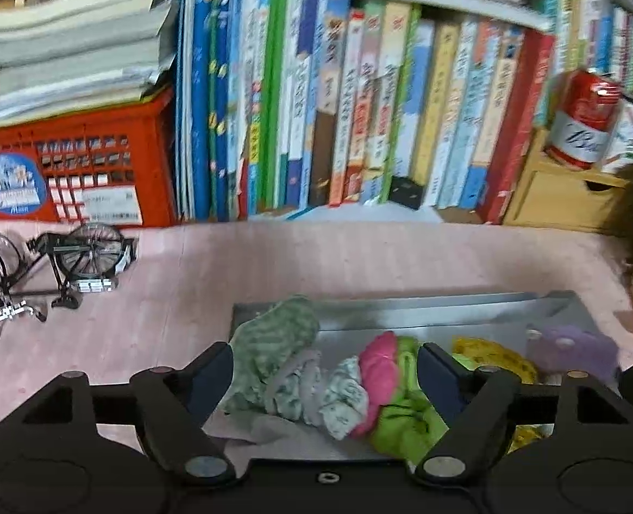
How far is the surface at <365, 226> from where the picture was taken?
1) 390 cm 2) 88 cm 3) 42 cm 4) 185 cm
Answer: 3) 42 cm
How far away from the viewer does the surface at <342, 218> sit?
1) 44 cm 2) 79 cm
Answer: 1) 44 cm
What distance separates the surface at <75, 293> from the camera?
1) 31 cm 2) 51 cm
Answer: 1) 31 cm
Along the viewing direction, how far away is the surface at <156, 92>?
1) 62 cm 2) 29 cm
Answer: 2) 29 cm
